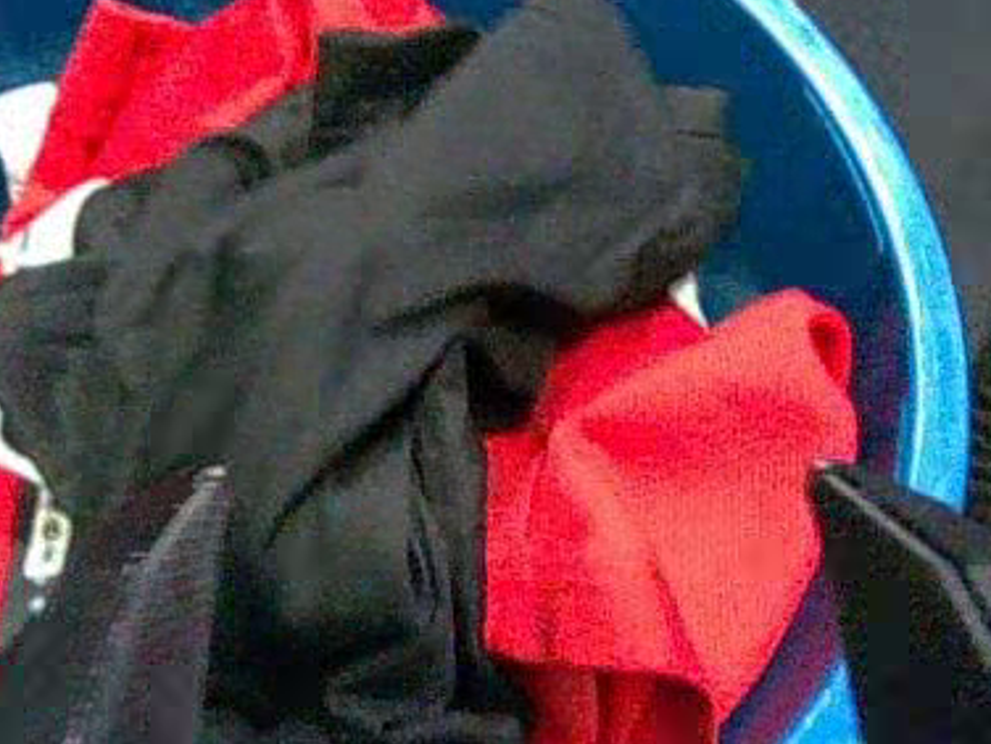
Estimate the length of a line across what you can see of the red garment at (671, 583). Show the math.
Actual size ≈ 6.6 cm
Edges: (488, 583), (807, 583)
Size in the image = 807 - 488 = 319 px
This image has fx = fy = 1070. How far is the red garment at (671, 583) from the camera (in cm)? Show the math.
Distance from the camera = focal length * actual size / size in the image = 1070 * 6.6 / 319 = 22.1 cm
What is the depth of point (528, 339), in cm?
23.0
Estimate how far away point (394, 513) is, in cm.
19.4
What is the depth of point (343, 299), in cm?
19.0
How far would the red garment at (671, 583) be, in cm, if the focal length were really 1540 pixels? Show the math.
Distance from the camera = focal length * actual size / size in the image = 1540 * 6.6 / 319 = 31.9 cm
